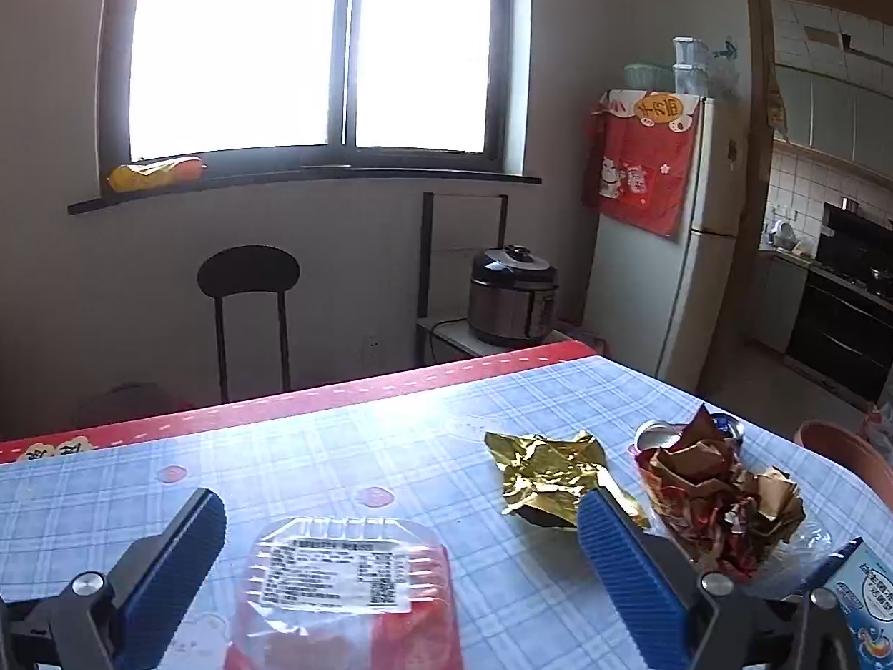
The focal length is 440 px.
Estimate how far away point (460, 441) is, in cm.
41.3
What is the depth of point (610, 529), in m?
0.09
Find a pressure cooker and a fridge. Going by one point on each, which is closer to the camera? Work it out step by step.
Pressure cooker: pixel (511, 284), depth ≈ 121.1 cm
Fridge: pixel (654, 294), depth ≈ 147.9 cm
Compare the depths: 121.1 < 147.9
Closer: pressure cooker
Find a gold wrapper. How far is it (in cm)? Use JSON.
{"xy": [547, 475], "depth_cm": 36.0}
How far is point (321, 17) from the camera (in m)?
1.02
